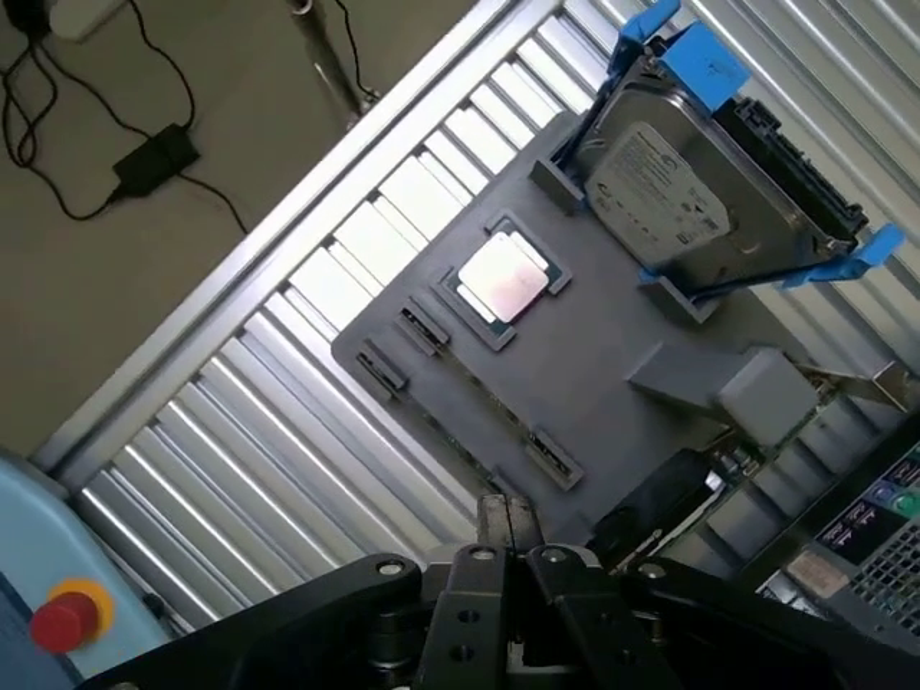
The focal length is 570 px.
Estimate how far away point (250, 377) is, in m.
0.357
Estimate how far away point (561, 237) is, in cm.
34.1
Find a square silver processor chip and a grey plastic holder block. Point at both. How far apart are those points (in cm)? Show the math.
Square silver processor chip: at (503, 276), depth: about 32.9 cm
Grey plastic holder block: at (490, 396), depth: about 34.3 cm
Gap across the image: about 7.1 cm
Depth gap = 34.3 - 32.9 = 1.4 cm
Straight-line distance = sqrt(gap across the image^2 + depth gap^2) = sqrt(7.1^2 + 1.4^2) = 7.2 cm
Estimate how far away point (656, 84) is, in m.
0.199
